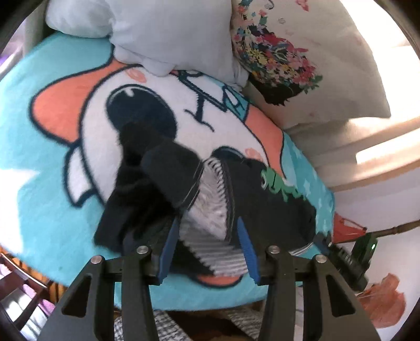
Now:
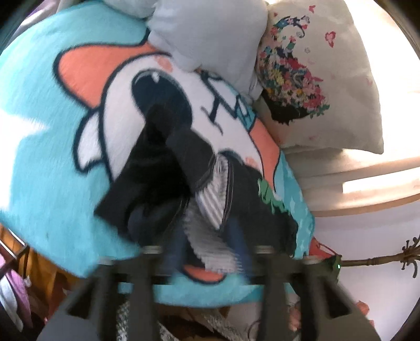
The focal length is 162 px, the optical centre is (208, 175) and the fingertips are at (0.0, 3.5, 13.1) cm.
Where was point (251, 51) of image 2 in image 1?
[223, 37]
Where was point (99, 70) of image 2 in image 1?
[72, 104]
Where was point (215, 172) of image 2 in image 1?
[206, 181]
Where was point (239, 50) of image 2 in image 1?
[208, 40]
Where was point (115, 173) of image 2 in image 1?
[107, 200]
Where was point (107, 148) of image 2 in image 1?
[94, 179]
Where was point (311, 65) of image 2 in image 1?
[290, 36]
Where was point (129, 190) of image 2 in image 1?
[120, 216]
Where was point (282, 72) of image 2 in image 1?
[262, 51]
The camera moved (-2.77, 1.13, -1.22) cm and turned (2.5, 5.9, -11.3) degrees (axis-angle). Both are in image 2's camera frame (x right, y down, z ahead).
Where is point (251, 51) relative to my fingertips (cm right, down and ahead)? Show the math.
In image 1: (223, 37)
Lens distortion: large, but it mostly cancels out here
Corrected for the turn = (223, 37) rotated by (-2.5, -5.9, 11.3) degrees = (231, 54)
Shift in x = 231 − 251 = -20 px
Pixels from centre = 231 − 208 = 23 px
Depth = (focal length × move right − pixels from centre × move ahead) ÷ shift = (162 × (-2.77) − 23 × (-1.22)) ÷ (-20) = (-448.74 − (-28.06)) ÷ (-20) = -420.68 ÷ (-20) = 21.0 cm
Right of the camera ≈ 7.5 cm
Down from the camera ≈ -21.6 cm
Offset = (right, down, depth) − fingertips = (7.5, -21.6, 21.0) − (0.0, 3.5, 13.1) = (7.5, -25.1, 7.9) cm
Would the fingertips close on that exact spot? no
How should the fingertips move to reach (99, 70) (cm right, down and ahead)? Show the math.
In image 1: (72, 104)
Lens distortion: too large to triangulate
Estimated depth ≈ 12.4 cm
Right of the camera ≈ -12.6 cm
Down from the camera ≈ -12.1 cm
Offset = (right, down, depth) − fingertips = (-12.6, -12.1, 12.4) − (0.0, 3.5, 13.1) = (-12.6, -15.6, -0.7) cm
Would the fingertips close on that exact spot? no
